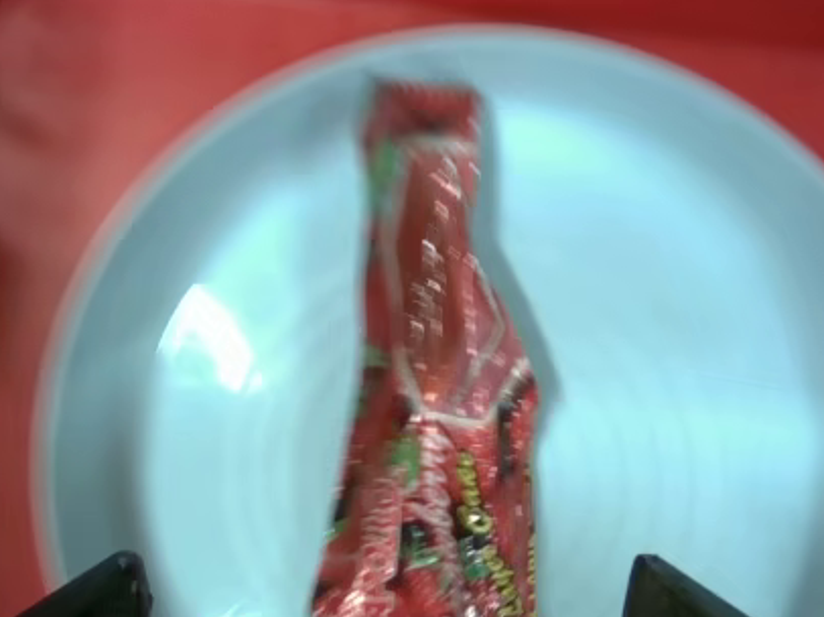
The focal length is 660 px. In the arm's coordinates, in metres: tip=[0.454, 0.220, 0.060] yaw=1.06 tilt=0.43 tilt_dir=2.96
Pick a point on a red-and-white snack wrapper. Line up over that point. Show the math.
Red-and-white snack wrapper: at (431, 490)
Spot straight below the gripper: (417, 504)
Error right in the picture ≈ 0.003 m
Error up in the picture ≈ 0.003 m
Picture right, in the arm's axes = (cos(yaw), sin(yaw)) = (cos(1.06), sin(1.06)) = (0.489, 0.872)
Picture up, in the arm's axes = (-sin(yaw), cos(yaw)) = (-0.872, 0.489)
Move = error right · picture right + error up · picture up = 0.003 · (0.489, 0.872) + 0.003 · (-0.872, 0.489) = (-0.001, 0.004) m
New position = tip + move = (0.454, 0.220) + (-0.001, 0.004) = (0.453, 0.224) m
Length of the move = √((-0.001)² + 0.004²) = 0.004 m
Lined up already (within 0.02 m)? 0.004 < 0.02, so yes
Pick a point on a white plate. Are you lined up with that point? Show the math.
White plate: at (717, 366)
Spot straight below the gripper: (417, 504)
Error right in the picture ≈ 0.060 m
Error up in the picture ≈ 0.029 m
Picture right, in the arm's axes = (cos(yaw), sin(yaw)) = (cos(1.06), sin(1.06)) = (0.489, 0.872)
Picture up, in the arm's axes = (-sin(yaw), cos(yaw)) = (-0.872, 0.489)
Move = error right · picture right + error up · picture up = 0.060 · (0.489, 0.872) + 0.029 · (-0.872, 0.489) = (0.004, 0.067) m
New position = tip + move = (0.454, 0.220) + (0.004, 0.067) = (0.458, 0.287) m
Length of the move = √(0.004² + 0.067²) = 0.067 m
Lined up (within 0.02 m)? 0.067 ≥ 0.02, so no
